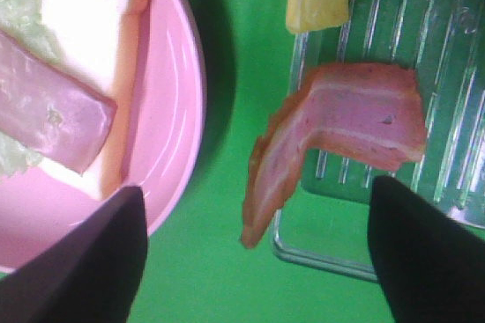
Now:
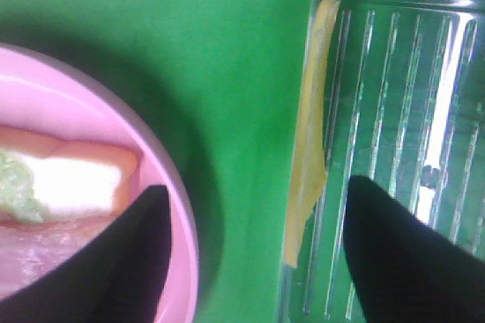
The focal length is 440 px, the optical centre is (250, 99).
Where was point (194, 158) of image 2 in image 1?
[207, 0]
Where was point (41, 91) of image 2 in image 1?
out of view
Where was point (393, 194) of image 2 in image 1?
[423, 42]
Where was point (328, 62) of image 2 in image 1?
out of view
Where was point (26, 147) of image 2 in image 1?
out of view
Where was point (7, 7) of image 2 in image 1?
out of view
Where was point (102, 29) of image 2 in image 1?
out of view
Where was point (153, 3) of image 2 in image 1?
out of view
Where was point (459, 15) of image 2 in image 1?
out of view
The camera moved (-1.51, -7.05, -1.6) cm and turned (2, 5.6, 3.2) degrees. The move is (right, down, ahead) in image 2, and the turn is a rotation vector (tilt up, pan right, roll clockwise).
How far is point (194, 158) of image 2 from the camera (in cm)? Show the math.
In image 1: (207, 0)
Lens distortion: small
Without the rotation = (207, 0) rotated by (-2, -5.6, -3.2) degrees = (158, 18)
Parallax in y = 18 - 158 = -140 px
Pixels from centre = 18 - 99 = -81 px
Depth = (focal length * move down - pixels from centre * move ahead) / parallax = (440 * (-7.05) - (-81) * (-1.6)) / (-140) = (-3102 - 129.6) / (-140) = -3231.6 / (-140) = 23.1 cm
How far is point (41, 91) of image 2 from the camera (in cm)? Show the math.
In image 1: out of view, so can't triangulate
Depth ~ 22.7 cm
